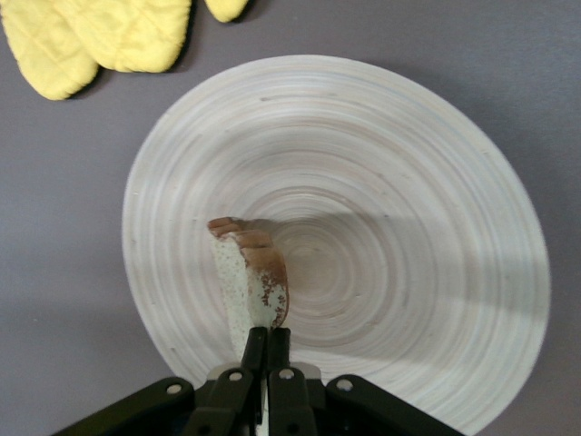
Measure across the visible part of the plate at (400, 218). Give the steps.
Physical size ≈ 28.5 cm
Edges: (125, 196), (547, 271)
Apparent size = √((547 - 125)² + (271 - 196)²) = 429 px
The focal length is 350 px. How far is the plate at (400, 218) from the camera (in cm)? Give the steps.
Depth = focal length · physical size / apparent size = 350 · 28.5 / 429 = 23.3 cm
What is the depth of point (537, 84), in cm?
20.1
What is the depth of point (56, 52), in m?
0.29
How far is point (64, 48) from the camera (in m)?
0.29
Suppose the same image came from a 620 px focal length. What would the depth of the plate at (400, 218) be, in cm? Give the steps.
Depth = focal length · physical size / apparent size = 620 · 28.5 / 429 = 41.2 cm
